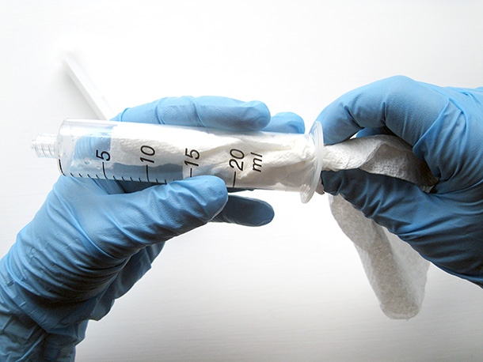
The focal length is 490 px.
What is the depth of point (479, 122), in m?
0.177
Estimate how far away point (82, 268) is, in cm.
18.8
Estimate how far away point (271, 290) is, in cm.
24.7
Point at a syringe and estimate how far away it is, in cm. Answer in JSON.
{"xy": [186, 155], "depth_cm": 17.6}
